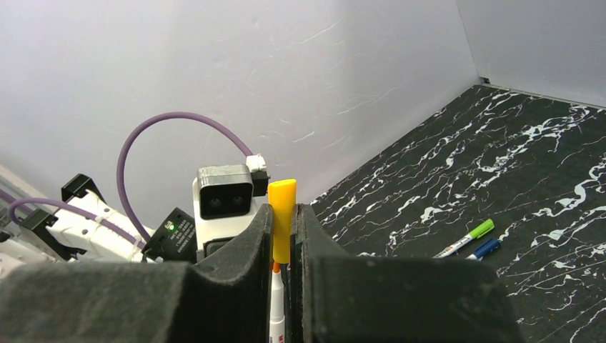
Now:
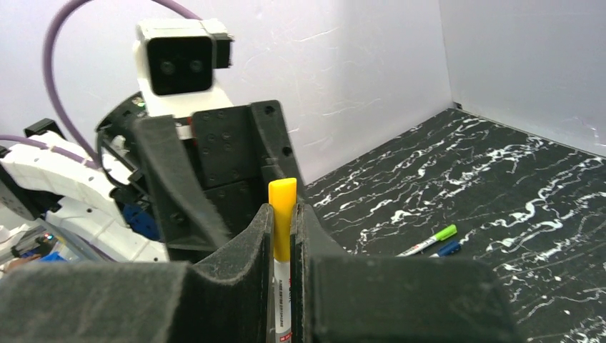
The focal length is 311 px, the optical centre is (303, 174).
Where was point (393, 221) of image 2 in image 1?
[423, 220]
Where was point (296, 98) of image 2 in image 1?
[307, 101]
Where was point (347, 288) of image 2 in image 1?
on the gripper
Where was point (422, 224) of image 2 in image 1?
[455, 220]
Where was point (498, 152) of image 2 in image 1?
[536, 129]
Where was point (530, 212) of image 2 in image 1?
[580, 197]
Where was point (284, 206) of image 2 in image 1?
moved
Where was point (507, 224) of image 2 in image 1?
[554, 213]
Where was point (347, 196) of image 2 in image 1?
[373, 197]
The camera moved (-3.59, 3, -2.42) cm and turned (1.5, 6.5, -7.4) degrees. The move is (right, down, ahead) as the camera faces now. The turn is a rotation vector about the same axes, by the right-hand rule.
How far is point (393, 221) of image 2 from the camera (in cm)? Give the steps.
Match in image 1: (423, 220)
Lens distortion: small
Without the rotation = (423, 220) rotated by (-1.5, -6.5, 7.4) degrees = (377, 239)
Disparity in y = 239 - 221 = 18 px
Pixels from centre = 239 - 174 = 65 px
Depth = (focal length * move down - pixels from centre * move ahead) / disparity = (311 * 3 - 65 * (-2.42)) / 18 = (933 - (-157.3)) / 18 = 1090.3 / 18 = 60.6 cm
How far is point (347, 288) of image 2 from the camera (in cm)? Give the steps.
Match in image 1: it moves with the camera, so can't triangulate
Depth by eye: about 3.2 cm
